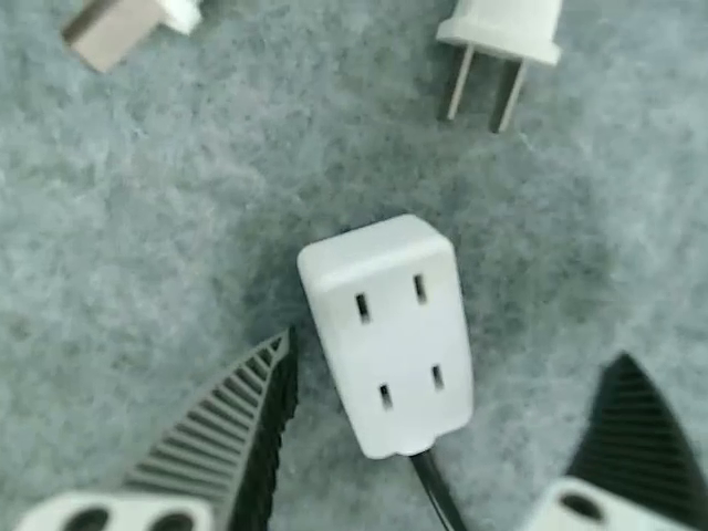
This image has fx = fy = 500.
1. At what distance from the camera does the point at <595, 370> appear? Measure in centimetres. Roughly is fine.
roughly 14 centimetres
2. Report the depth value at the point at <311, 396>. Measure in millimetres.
roughly 120 millimetres
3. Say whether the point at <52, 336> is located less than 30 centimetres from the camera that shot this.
yes
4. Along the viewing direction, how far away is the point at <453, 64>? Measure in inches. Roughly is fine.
roughly 4 inches
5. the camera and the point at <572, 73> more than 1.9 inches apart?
yes
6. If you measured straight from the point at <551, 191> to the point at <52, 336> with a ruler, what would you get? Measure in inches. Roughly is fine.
roughly 5 inches
